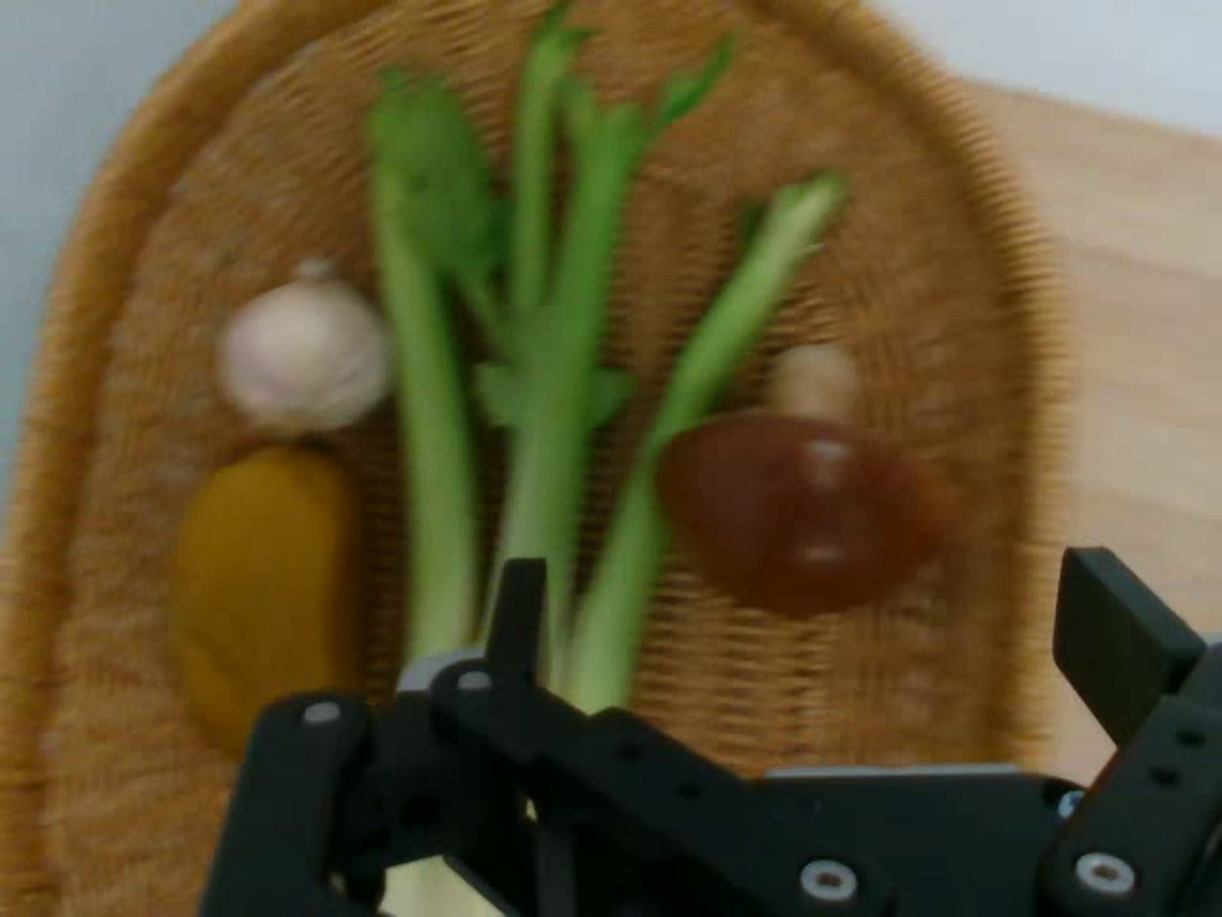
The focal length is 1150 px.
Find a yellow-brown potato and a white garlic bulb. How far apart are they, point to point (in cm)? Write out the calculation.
Yellow-brown potato: at (264, 583), depth ≈ 32.2 cm
White garlic bulb: at (302, 367), depth ≈ 33.1 cm
Difference across the image ≈ 6.1 cm
Depth difference = 33.1 - 32.2 = 0.9 cm
Total distance = √(difference across the image² + depth difference²) = √(6.1² + 0.9²) = 6.2 cm
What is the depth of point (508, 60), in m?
0.35
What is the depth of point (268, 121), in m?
0.35
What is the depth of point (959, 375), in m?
0.31
